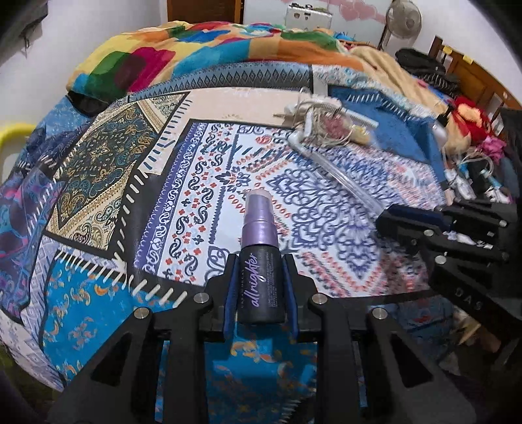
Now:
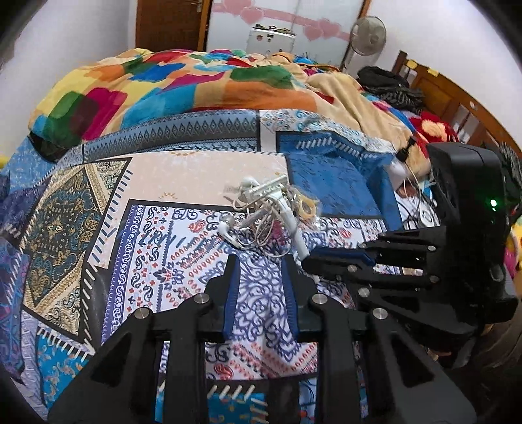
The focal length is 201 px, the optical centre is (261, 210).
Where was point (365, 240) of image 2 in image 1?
[419, 179]
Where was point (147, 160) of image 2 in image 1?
[207, 92]
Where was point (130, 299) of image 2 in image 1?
[185, 202]
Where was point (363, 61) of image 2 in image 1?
[400, 44]
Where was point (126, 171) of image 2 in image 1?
[185, 100]
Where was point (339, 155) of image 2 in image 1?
[386, 111]
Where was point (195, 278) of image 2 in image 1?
[263, 181]
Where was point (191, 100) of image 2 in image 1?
[246, 52]
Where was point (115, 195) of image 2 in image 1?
[174, 116]
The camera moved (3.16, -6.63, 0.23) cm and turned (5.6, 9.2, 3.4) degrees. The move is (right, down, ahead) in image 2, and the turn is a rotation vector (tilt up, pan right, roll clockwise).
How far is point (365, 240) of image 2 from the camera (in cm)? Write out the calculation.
In image 1: (419, 179)
Lens distortion: too large to triangulate
Depth ≈ 21.8 cm
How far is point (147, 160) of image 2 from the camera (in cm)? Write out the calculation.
In image 1: (207, 92)
Lens distortion: too large to triangulate
Depth ≈ 23.2 cm
